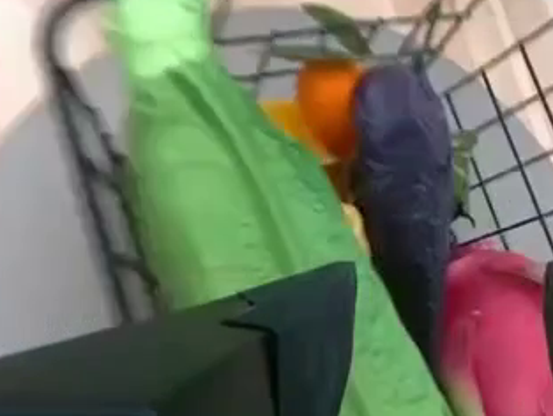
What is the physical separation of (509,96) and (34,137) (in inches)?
12.14

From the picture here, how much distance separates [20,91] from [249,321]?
273 mm

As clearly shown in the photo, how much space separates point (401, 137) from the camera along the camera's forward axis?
0.693ft

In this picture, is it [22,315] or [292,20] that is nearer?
[22,315]

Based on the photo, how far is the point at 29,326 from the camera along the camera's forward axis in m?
0.274

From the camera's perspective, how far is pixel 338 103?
229 millimetres

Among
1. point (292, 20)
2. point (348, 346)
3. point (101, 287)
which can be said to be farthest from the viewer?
point (292, 20)

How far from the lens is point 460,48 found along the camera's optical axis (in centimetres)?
40.4

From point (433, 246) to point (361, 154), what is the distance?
0.044 meters

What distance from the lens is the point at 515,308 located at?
0.233 metres

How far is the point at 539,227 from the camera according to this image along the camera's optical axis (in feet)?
1.235

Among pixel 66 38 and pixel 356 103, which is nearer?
pixel 356 103

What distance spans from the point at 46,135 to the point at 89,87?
1.33 inches

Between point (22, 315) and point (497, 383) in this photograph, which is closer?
point (497, 383)

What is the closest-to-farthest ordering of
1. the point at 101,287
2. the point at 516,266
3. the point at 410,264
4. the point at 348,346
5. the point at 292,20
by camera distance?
1. the point at 348,346
2. the point at 410,264
3. the point at 516,266
4. the point at 101,287
5. the point at 292,20

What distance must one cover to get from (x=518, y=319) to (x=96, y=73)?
245mm

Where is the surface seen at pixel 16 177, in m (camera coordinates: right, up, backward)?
(-0.118, 0.014, -0.292)

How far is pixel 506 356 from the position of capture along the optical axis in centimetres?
22.5

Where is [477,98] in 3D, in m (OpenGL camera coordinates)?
(0.144, 0.079, -0.393)

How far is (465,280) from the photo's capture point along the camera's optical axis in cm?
24.4

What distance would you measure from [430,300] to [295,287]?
0.132m

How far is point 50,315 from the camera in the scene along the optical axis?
0.911ft

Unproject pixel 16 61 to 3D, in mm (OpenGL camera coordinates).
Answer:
(-126, 73, -311)
